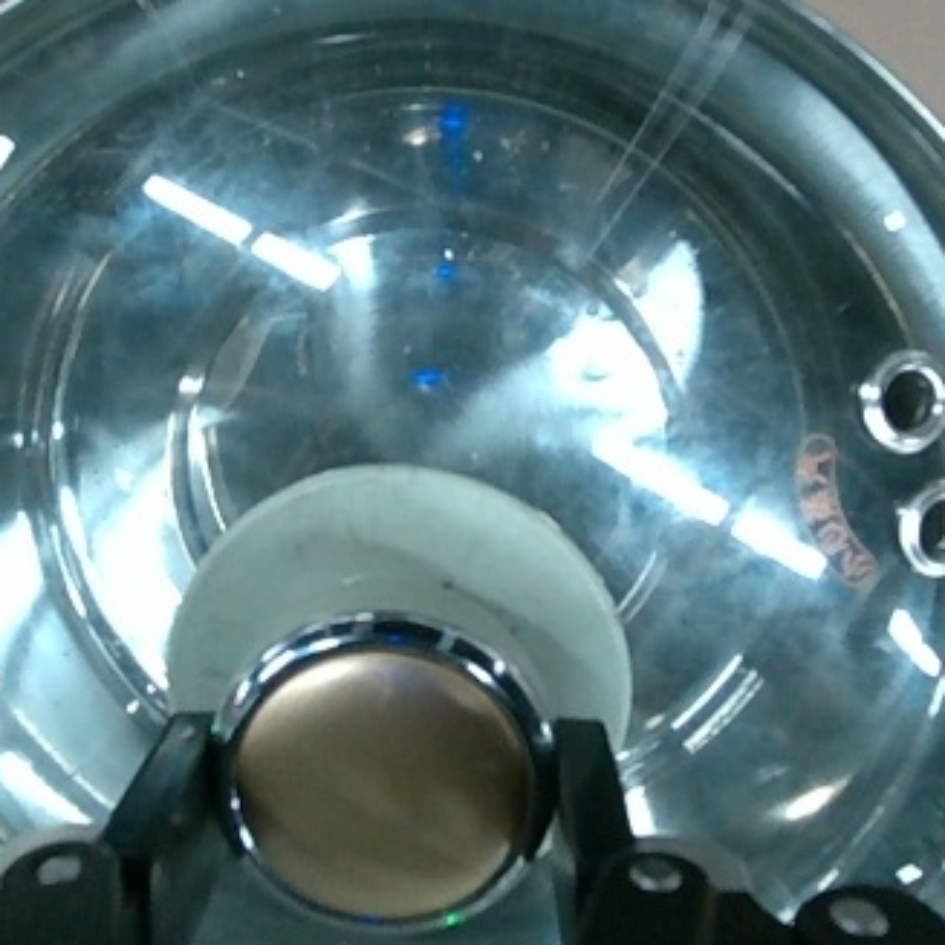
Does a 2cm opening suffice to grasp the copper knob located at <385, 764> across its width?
no
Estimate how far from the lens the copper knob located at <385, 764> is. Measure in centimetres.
15.0cm
